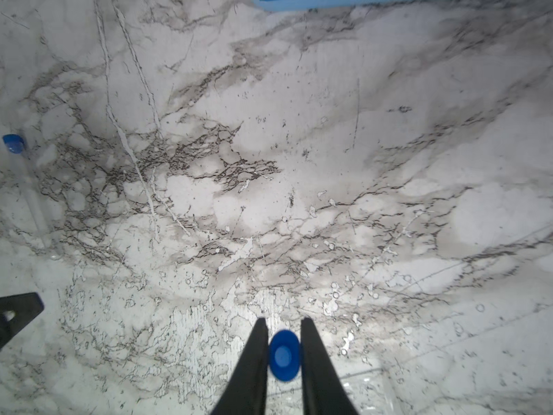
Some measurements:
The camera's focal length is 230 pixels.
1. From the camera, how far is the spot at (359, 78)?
0.187 m
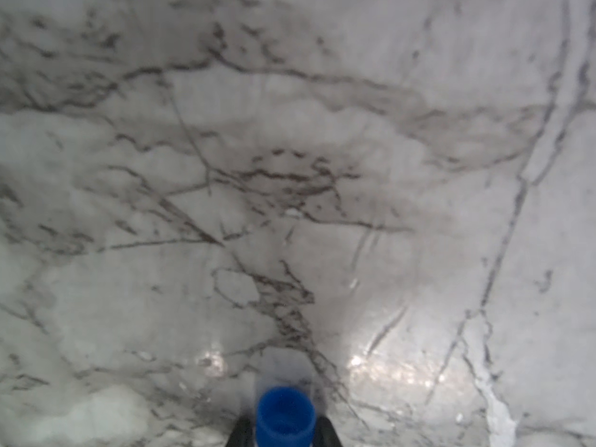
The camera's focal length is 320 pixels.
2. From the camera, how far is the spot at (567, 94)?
0.068 m
